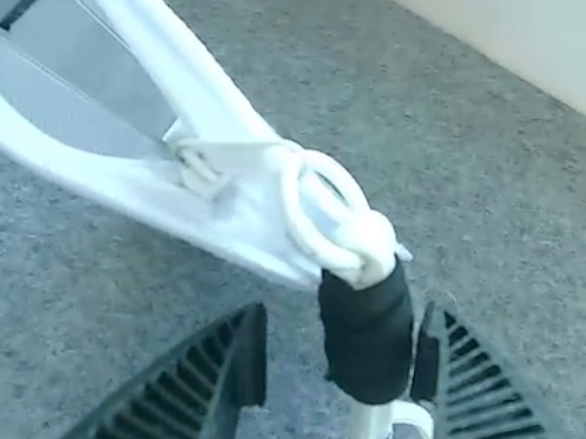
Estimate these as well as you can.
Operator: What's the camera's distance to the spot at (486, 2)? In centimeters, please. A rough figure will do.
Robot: About 48 cm from the camera.
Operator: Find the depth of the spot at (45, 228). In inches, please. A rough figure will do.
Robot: That's 11 in.
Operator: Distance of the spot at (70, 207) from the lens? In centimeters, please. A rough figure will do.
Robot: Close to 30 cm.
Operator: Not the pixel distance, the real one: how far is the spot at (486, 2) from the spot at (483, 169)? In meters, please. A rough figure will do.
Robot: roughly 0.18 m
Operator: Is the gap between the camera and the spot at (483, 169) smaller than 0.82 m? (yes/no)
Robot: yes
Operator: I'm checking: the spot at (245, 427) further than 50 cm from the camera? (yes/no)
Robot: no
